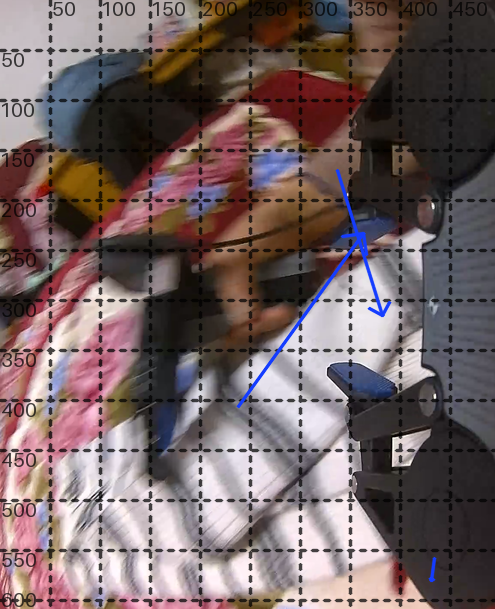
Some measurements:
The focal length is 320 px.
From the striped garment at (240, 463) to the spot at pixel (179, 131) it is 98.3 centimeters.
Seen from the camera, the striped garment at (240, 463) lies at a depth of 20.2 centimeters.
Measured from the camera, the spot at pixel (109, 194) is 134.8 centimeters away.
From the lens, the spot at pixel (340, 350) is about 20.7 centimeters away.
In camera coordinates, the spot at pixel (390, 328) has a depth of 19.3 centimeters.
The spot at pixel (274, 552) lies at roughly 16.6 centimeters from the camera.
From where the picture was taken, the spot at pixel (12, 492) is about 50.2 centimeters away.
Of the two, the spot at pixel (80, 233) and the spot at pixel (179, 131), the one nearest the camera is the spot at pixel (179, 131).
